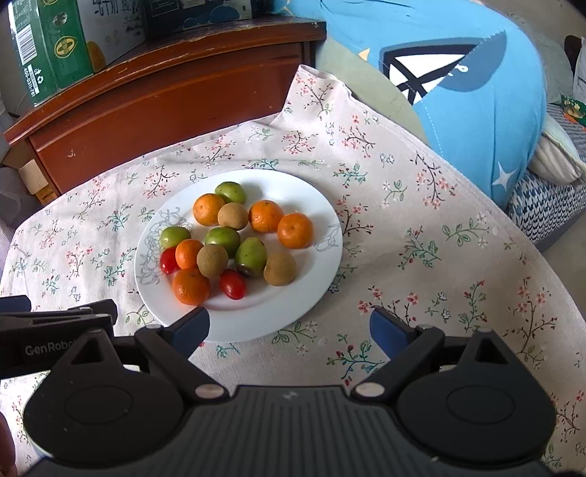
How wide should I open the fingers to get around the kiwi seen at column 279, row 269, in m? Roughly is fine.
0.03 m
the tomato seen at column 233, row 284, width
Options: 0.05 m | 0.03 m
0.03 m
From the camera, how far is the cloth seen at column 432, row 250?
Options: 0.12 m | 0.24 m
0.24 m
